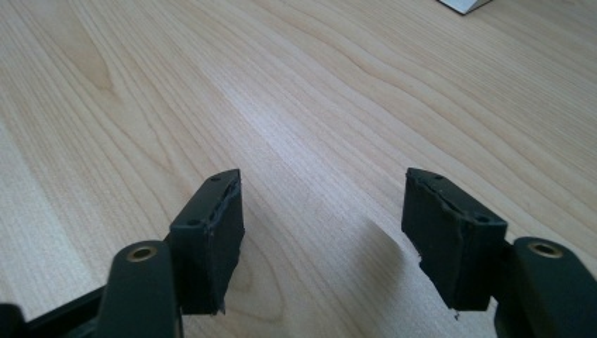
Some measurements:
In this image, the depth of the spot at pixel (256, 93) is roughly 0.145 m.
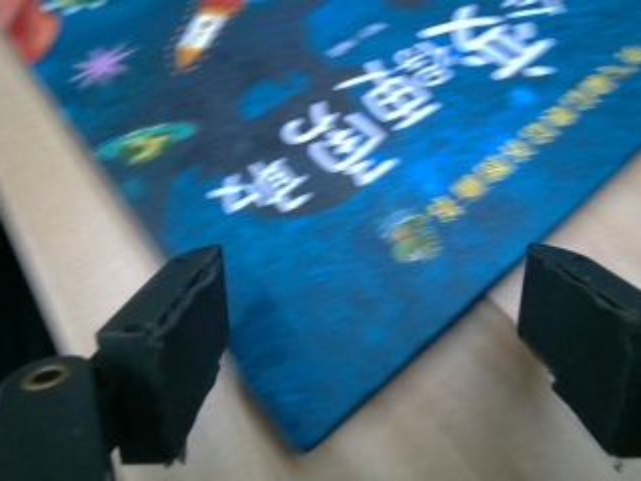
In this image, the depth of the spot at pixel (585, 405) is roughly 0.069 m.
